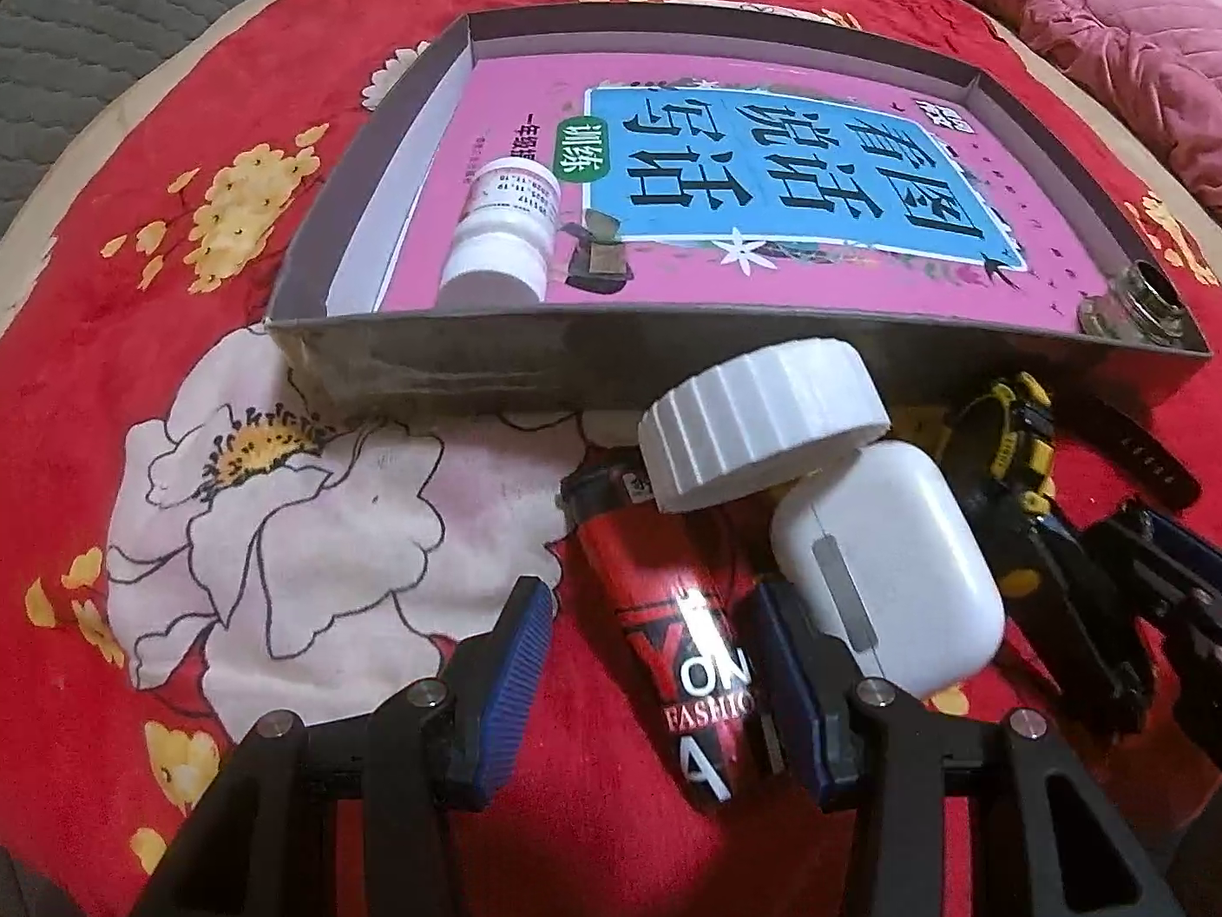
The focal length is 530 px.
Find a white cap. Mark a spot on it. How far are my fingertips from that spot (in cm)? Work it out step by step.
Where the fingertips would meet: pixel (654, 591), depth ~ 13.1 cm
White cap: pixel (770, 415), depth ~ 8.5 cm
Forward = object depth - fingertip depth = 8.5 - 13.1 = -4.6 cm
Right of the fingertips ~ 1.9 cm
Down from the fingertips ~ -4.1 cm
Distance = sqrt(forward**2 + right**2 + down**2) = sqrt((-4.6)**2 + 1.9**2 + (-4.1)**2) = 6.4 cm
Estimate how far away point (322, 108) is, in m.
0.184
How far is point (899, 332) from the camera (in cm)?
10.3
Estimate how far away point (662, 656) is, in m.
0.100
